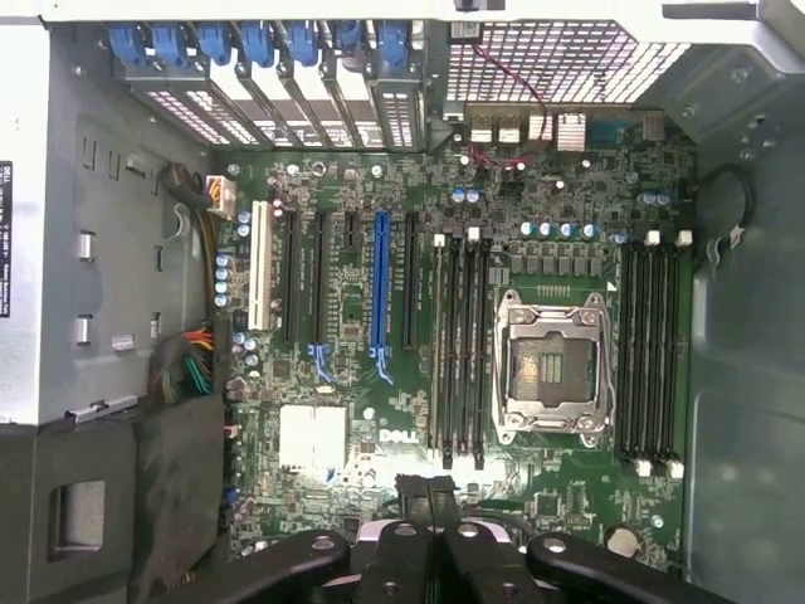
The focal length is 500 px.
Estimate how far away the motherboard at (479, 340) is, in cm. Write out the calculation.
Physical size ~ 30.4 cm
Edge pixels: (234, 333), (686, 347)
Size in pixels = sqrt((686 - 234)**2 + (347 - 333)**2) = 452 px
Distance from the camera = focal length * physical size / size in pixels = 500 * 30.4 / 452 = 33.6 cm
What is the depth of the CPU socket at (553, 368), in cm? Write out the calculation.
Physical size ~ 8.3 cm
Edge pixels: (551, 432), (555, 306)
Size in pixels = sqrt((555 - 551)**2 + (432 - 306)**2) = 126 px
Distance from the camera = focal length * physical size / size in pixels = 500 * 8.3 / 126 = 32.9 cm
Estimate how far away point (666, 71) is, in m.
0.253
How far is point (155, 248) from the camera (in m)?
0.284
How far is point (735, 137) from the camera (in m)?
0.262
